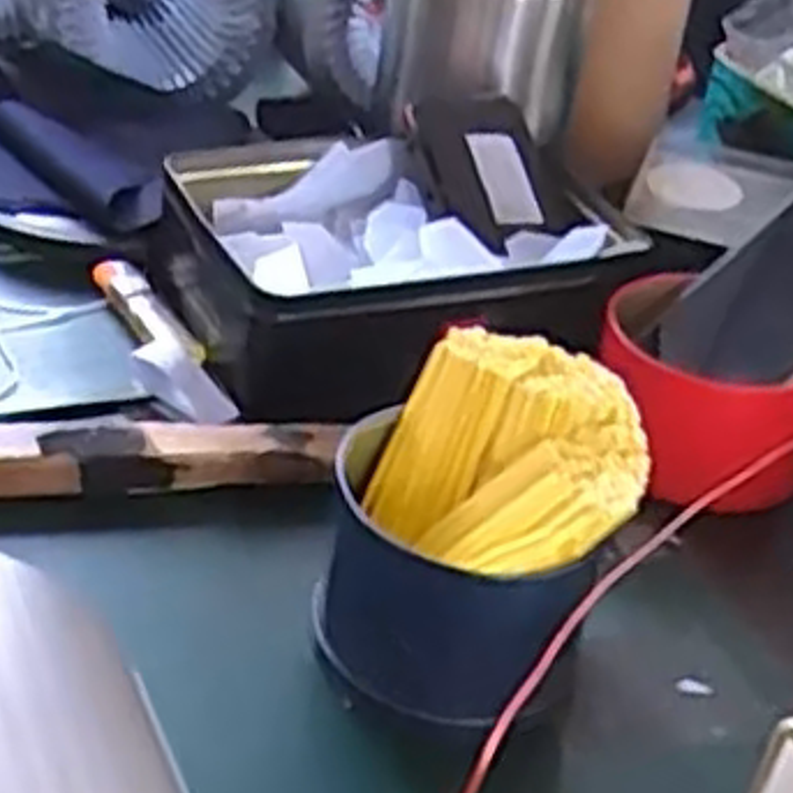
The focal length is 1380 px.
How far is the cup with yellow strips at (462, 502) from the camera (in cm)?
49.6
